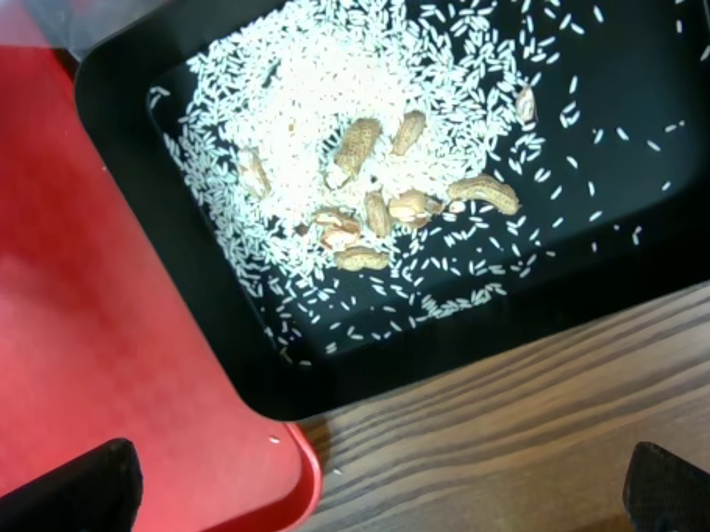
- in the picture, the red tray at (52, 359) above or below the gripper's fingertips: above
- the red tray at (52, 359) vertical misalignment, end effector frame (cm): down: 9.4
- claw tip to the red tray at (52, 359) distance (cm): 27.8
